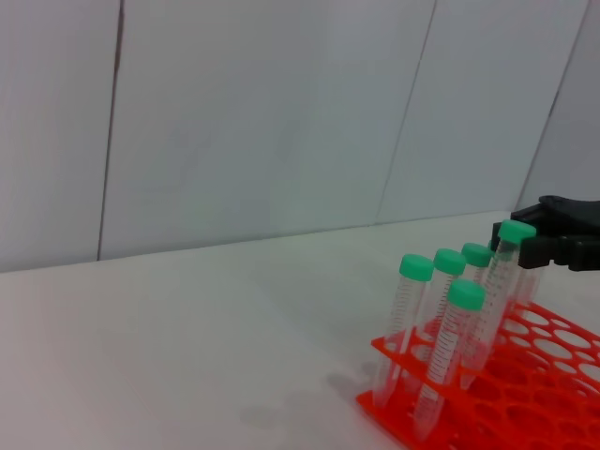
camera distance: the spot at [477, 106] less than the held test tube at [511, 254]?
Nope.
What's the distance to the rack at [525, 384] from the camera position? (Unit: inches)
15.0 in.
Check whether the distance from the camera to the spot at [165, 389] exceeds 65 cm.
Nope.
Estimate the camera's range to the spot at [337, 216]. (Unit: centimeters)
74.1 cm.
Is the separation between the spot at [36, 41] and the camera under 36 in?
Yep.
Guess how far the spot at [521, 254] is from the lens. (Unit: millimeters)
381 mm.
